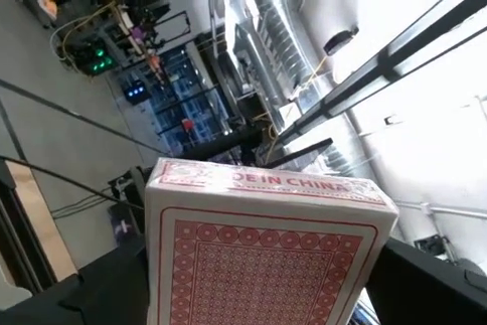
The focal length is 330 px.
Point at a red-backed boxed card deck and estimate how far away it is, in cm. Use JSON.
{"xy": [260, 264], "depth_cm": 9.1}
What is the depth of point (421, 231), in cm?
388.6
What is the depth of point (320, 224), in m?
0.085
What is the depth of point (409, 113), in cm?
342.4
